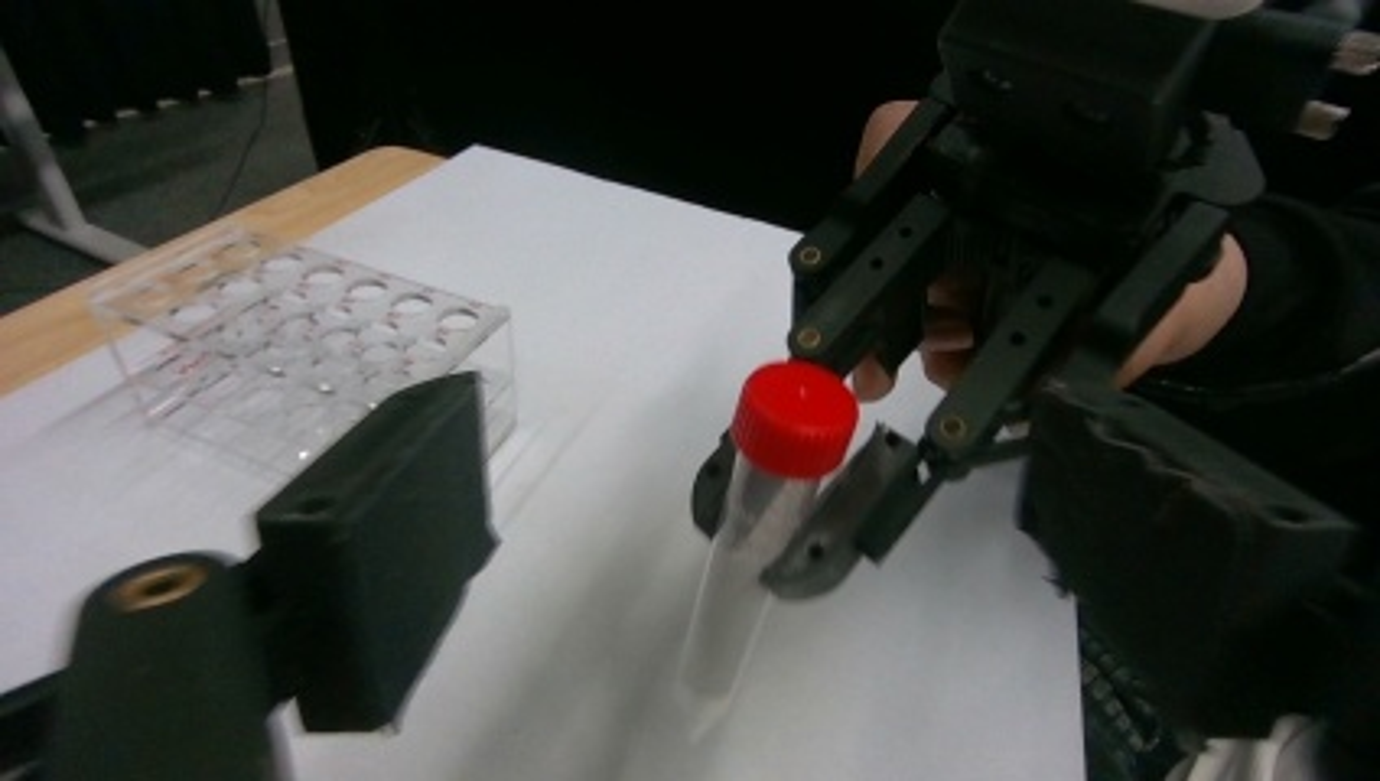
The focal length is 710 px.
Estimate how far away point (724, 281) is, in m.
0.493
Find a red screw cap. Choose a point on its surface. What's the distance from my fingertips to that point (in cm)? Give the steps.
Where the fingertips would meet: pixel (750, 438), depth ≈ 11.4 cm
Red screw cap: pixel (799, 405), depth ≈ 11.9 cm
Ahead = object depth - fingertip depth = 11.9 - 11.4 = 0.5 cm
Right of the fingertips ≈ 0.9 cm
Down from the fingertips ≈ -0.5 cm
Distance = sqrt(ahead^2 + right^2 + down^2) = sqrt(0.5^2 + 0.9^2 + (-0.5)^2) = 1.1 cm
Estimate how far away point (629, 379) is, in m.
0.402
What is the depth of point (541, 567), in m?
0.299
